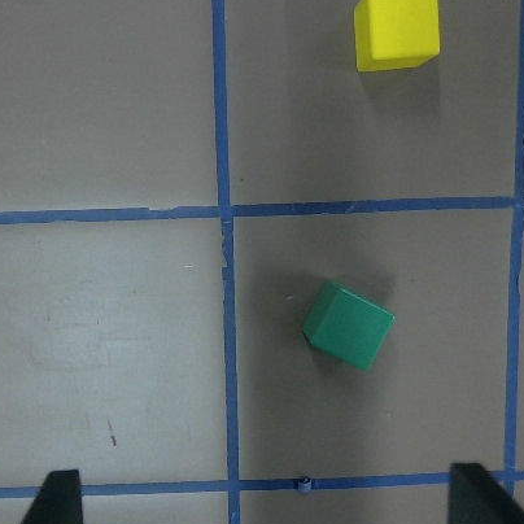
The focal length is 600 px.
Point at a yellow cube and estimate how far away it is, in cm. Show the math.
Pixel: (396, 18)
Edge pixels: (355, 30), (438, 24)
Span in pixels = √((438 − 355)² + (30 − 24)²) = 83 px
True span ≈ 5.9 cm
Depth = focal length × true span ÷ span in pixels = 600 × 5.9 ÷ 83 = 42.7 cm
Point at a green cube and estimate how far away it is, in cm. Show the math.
Pixel: (346, 326)
Edge pixels: (332, 354), (362, 297)
Span in pixels = √((362 − 332)² + (354 − 297)²) = 64 px
True span ≈ 4.9 cm
Depth = focal length × true span ÷ span in pixels = 600 × 4.9 ÷ 64 = 45.9 cm
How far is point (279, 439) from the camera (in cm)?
51.7
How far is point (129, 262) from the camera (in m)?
0.498
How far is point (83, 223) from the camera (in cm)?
49.3
